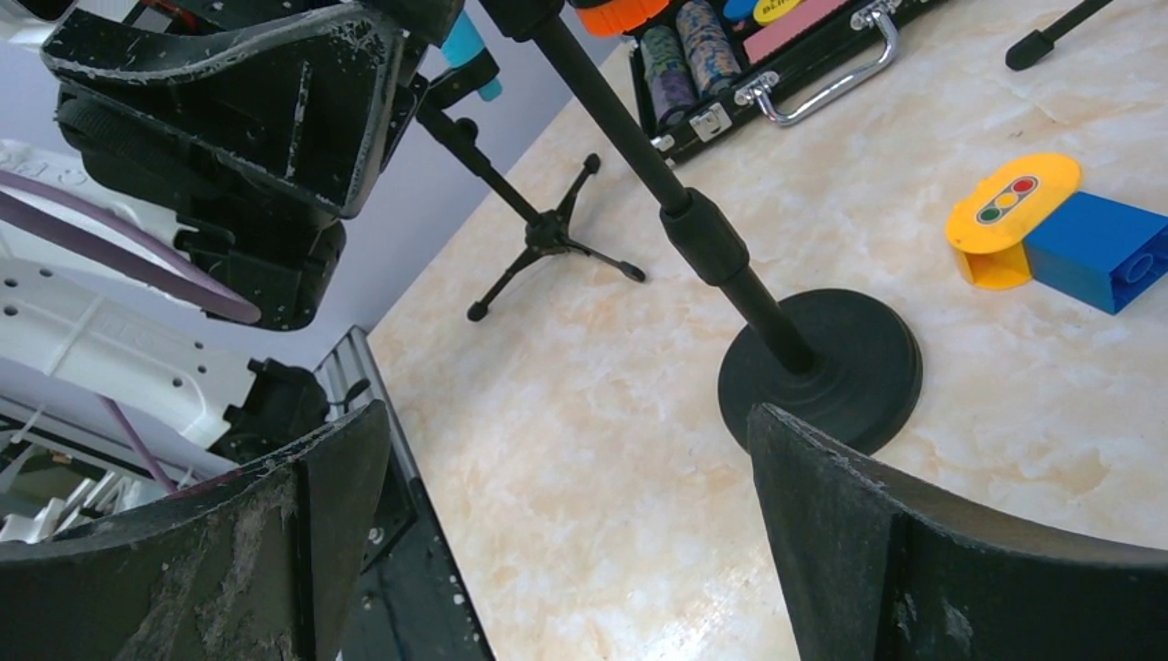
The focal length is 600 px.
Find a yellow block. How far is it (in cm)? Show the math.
Location: (1028, 189)
Edge pixels: (972, 282), (1039, 154)
Size in the image = √((1039 - 972)² + (282 - 154)²) = 144 px
Physical size ≈ 6.7 cm
Depth = focal length × physical size / size in the image = 600 × 6.7 / 144 = 27.9 cm
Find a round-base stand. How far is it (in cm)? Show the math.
Location: (853, 398)
Edge pixels: (721, 365), (922, 374)
Size in the image = √((922 - 721)² + (374 - 365)²) = 201 px
Physical size ≈ 10.7 cm
Depth = focal length × physical size / size in the image = 600 × 10.7 / 201 = 31.9 cm
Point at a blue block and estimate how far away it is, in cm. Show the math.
Location: (1097, 247)
Edge pixels: (1082, 300), (1111, 201)
Size in the image = √((1111 - 1082)² + (300 - 201)²) = 103 px
Physical size ≈ 4.3 cm
Depth = focal length × physical size / size in the image = 600 × 4.3 / 103 = 25.0 cm
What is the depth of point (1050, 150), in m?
0.32
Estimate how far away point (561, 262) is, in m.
0.57
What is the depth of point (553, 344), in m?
0.51
